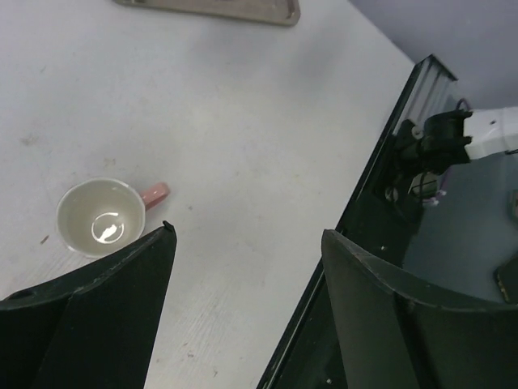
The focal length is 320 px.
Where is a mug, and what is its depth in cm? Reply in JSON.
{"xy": [101, 212], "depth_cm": 39.2}
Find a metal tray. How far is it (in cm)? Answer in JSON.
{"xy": [283, 12], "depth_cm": 59.9}
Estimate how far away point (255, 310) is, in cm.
46.9
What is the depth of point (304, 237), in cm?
52.4
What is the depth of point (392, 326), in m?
0.070
